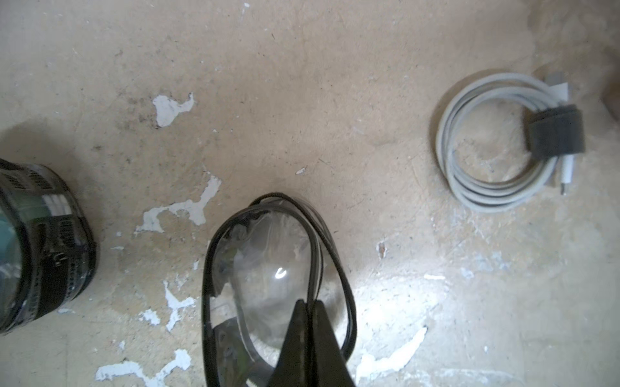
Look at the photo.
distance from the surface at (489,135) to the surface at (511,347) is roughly 0.12 m
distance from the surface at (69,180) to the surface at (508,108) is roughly 0.30 m
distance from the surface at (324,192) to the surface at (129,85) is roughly 0.16 m
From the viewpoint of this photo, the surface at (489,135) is 0.13 m away.
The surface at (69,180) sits 0.16 m from the camera.
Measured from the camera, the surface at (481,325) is 0.13 m away.
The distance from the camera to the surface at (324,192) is 0.14 m.
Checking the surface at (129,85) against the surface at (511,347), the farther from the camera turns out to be the surface at (129,85).
